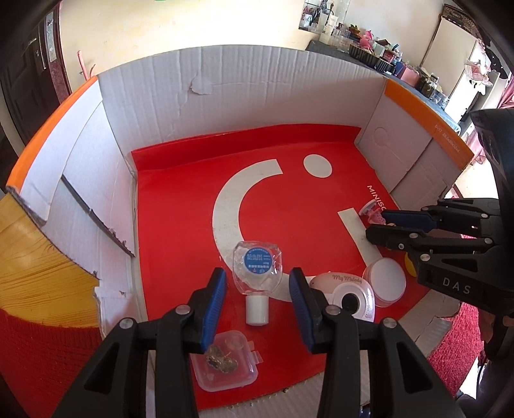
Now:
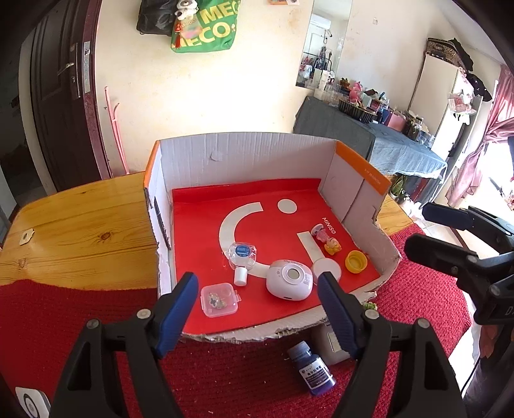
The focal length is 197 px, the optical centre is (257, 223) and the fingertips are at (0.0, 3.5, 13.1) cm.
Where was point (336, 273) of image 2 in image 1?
[401, 283]
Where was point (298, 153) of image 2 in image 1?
[335, 86]
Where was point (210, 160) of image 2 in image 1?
[190, 95]
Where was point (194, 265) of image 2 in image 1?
[173, 286]
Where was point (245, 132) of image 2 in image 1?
[251, 46]
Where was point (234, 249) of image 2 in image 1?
[242, 257]
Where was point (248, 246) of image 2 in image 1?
[267, 251]
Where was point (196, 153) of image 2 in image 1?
[164, 85]
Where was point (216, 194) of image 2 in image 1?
[205, 150]
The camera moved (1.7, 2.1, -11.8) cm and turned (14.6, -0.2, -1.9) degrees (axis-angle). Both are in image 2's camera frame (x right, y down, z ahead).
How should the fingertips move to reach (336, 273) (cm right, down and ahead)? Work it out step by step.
Match in image 1: (401, 283)
Lens distortion: too large to triangulate
Estimated depth ≈ 22.5 cm
Right of the camera ≈ 9.9 cm
Down from the camera ≈ 6.2 cm
Offset = (right, down, depth) − fingertips = (9.9, 6.2, 22.5) − (0.0, 3.5, 13.1) = (9.9, 2.7, 9.4) cm
Is that point where the fingertips would close? no
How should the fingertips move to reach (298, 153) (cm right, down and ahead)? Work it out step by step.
Match in image 1: (335, 86)
Lens distortion: too large to triangulate
Estimated depth ≈ 30.1 cm
Right of the camera ≈ 6.7 cm
Down from the camera ≈ -11.3 cm
Offset = (right, down, depth) − fingertips = (6.7, -11.3, 30.1) − (0.0, 3.5, 13.1) = (6.7, -14.8, 17.0) cm
Is that point where the fingertips would close? no
